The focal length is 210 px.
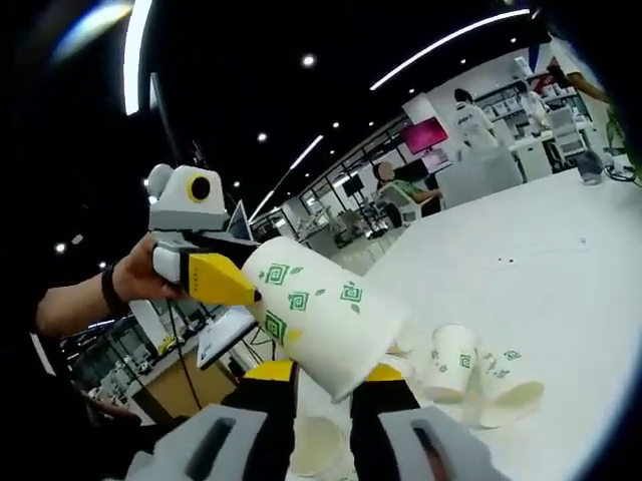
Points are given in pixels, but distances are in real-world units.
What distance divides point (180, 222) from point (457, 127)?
2294 millimetres

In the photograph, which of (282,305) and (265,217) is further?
(265,217)

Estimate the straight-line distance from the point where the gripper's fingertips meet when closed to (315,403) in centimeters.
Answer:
26.7

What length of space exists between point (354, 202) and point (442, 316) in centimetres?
551.0

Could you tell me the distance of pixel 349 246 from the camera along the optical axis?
5005mm

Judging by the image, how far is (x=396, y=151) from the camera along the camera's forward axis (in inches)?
173.54

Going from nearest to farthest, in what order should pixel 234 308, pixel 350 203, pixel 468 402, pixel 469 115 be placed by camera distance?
1. pixel 468 402
2. pixel 234 308
3. pixel 469 115
4. pixel 350 203

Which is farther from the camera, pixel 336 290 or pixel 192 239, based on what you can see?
pixel 192 239

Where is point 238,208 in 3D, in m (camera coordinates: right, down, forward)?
(-0.214, -0.121, 0.494)

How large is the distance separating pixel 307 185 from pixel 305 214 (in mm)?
957

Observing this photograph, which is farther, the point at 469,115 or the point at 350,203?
the point at 350,203

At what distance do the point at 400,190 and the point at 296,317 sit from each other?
195.3 cm

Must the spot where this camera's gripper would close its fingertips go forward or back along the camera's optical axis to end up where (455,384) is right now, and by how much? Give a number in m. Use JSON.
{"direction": "forward", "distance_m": 0.033}

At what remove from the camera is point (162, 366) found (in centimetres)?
120.4

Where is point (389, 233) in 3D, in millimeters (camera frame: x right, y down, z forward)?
(1325, -445, 4002)

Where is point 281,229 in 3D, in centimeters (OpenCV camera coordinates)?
(-118.6, -76.3, 594.0)

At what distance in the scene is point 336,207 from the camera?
581.7 cm

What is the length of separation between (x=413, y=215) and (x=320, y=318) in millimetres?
2063

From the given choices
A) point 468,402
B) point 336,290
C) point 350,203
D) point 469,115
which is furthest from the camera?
point 350,203

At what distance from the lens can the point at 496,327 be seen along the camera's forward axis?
0.223 meters

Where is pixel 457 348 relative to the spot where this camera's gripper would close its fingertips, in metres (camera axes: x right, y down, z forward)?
(0.145, 0.051, 0.062)

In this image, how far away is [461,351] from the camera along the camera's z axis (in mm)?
185

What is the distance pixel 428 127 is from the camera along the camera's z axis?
2.038 m

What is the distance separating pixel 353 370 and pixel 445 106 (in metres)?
5.021

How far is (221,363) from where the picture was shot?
165.9cm

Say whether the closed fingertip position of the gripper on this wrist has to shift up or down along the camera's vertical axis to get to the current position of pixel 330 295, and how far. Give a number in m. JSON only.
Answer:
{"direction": "up", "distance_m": 0.038}

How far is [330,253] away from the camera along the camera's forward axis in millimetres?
5000
